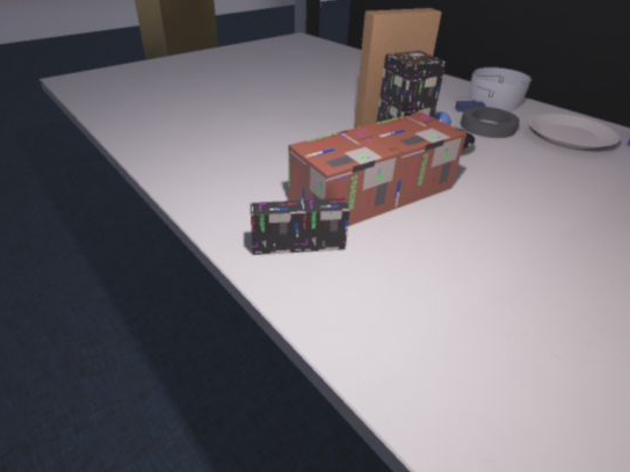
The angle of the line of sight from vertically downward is 52°.
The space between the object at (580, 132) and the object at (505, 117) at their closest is 20mm.
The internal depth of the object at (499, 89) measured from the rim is 61mm.
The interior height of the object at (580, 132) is 15mm.
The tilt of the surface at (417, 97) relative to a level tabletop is 90°.
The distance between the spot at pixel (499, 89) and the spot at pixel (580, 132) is 190mm.
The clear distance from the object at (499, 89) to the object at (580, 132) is 70mm.
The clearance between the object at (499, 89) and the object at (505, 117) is 46mm.
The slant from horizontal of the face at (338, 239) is 90°.
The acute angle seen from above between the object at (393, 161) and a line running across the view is 33°.
